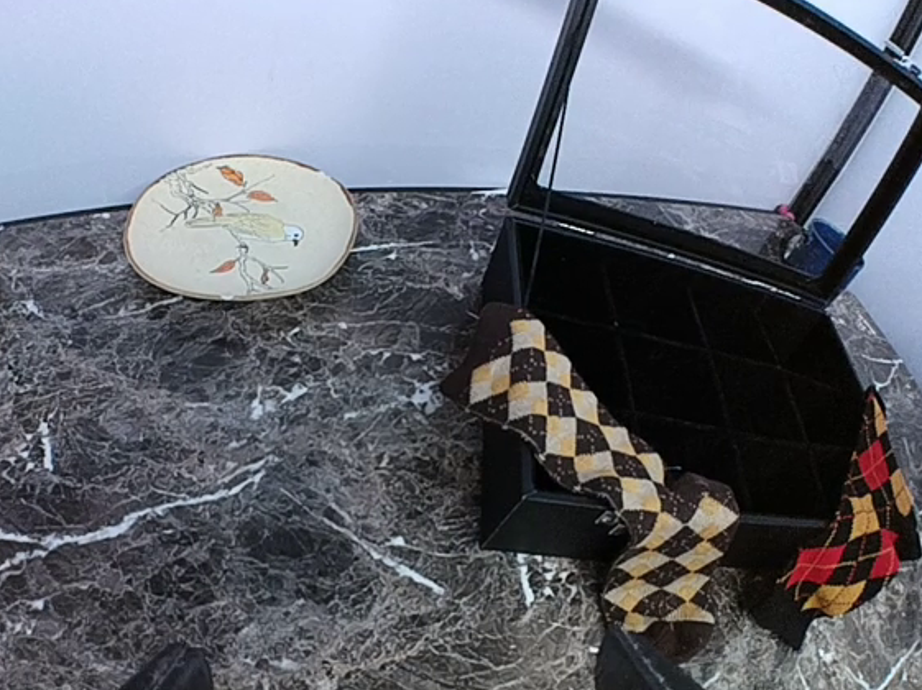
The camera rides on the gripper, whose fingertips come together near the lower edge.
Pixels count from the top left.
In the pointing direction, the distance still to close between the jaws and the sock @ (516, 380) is 23cm.
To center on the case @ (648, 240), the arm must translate right.
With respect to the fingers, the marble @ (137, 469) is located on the left.
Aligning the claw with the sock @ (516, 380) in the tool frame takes 7cm to the right and 5cm down.
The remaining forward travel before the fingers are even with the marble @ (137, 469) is 21cm.
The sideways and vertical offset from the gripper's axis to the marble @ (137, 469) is 17cm to the left and 10cm down.
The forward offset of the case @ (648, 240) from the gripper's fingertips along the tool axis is 38cm.
